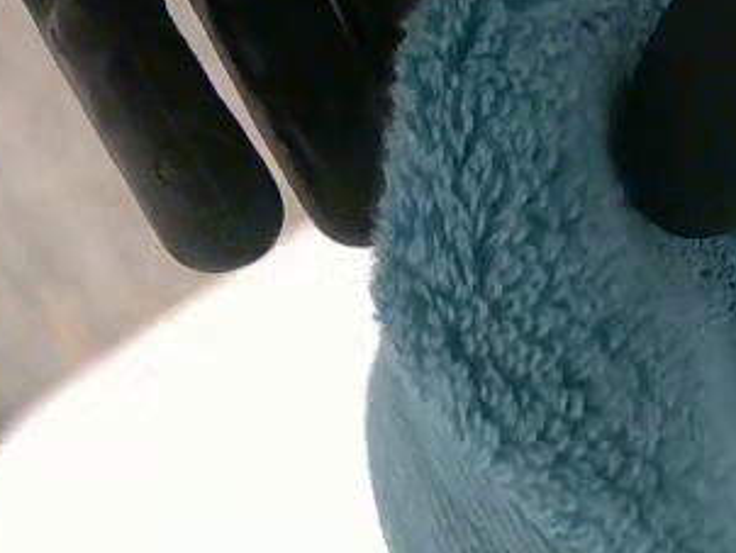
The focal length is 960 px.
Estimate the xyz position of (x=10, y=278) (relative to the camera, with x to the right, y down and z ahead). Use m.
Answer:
(-0.241, 0.001, 0.680)

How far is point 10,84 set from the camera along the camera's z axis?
63.8cm

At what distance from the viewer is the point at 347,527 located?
36.6 centimetres

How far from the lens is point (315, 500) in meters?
0.394

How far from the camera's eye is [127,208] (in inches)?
26.55

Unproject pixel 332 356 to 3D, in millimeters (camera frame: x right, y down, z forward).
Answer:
(-17, 41, 493)

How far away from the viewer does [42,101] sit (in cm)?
64.4

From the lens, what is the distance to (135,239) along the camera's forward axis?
683 mm

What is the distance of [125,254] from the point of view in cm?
68.6

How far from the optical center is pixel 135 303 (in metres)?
0.698

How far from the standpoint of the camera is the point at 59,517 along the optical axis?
1.710 ft
